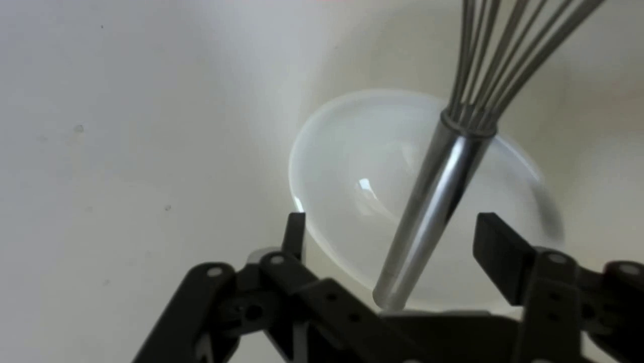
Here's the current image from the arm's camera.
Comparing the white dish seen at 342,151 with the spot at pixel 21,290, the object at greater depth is the white dish seen at 342,151.
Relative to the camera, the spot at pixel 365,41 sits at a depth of 18 cm.
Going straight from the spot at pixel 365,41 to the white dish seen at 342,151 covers 6 cm.
